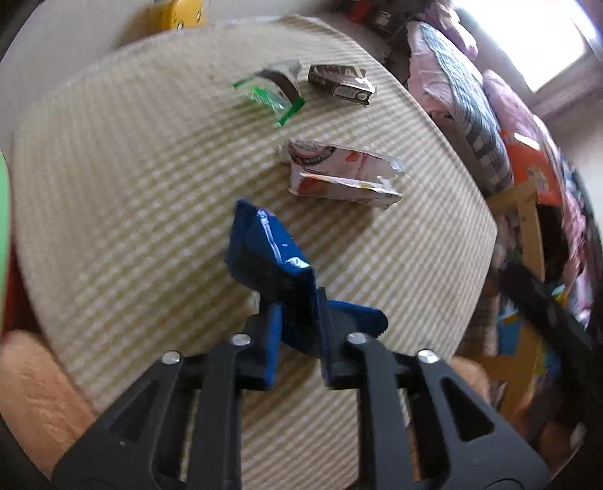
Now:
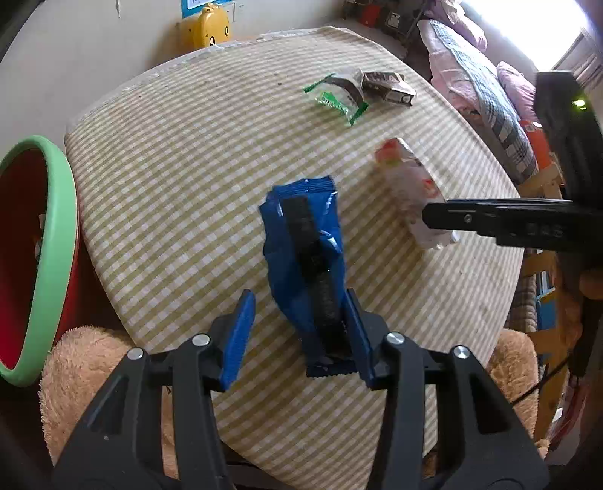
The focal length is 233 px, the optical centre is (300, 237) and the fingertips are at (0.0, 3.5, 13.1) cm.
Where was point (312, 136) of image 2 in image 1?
[229, 139]
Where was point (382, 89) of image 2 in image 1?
[329, 84]
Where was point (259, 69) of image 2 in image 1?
[195, 60]
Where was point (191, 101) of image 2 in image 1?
[116, 98]
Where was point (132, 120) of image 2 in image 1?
[62, 118]
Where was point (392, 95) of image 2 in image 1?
[343, 91]
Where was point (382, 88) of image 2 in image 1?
[329, 83]
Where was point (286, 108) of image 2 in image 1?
[209, 106]
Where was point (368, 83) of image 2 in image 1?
[316, 76]
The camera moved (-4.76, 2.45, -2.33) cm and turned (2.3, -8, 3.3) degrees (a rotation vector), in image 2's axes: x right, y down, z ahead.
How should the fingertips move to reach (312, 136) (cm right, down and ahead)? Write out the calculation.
Match in image 1: (229, 139)
Lens distortion: too large to triangulate
Depth by eye: about 20.0 cm
Right of the camera: about 1.1 cm
Down from the camera: about -9.3 cm
From the fingertips = (right, down, depth) - fingertips = (1.1, -9.3, 20.0) - (0.0, 3.5, 13.1) = (1.1, -12.8, 6.9) cm
Would the fingertips close on that exact spot? no
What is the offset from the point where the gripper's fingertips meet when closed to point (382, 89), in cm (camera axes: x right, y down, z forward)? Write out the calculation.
Match in image 1: (329, 84)
Lens distortion: too large to triangulate
Depth by eye: about 23.2 cm
Right of the camera: about 10.1 cm
Down from the camera: about -18.2 cm
From the fingertips = (right, down, depth) - fingertips = (10.1, -18.2, 23.2) - (0.0, 3.5, 13.1) = (10.1, -21.7, 10.1) cm
Would the fingertips close on that exact spot? no
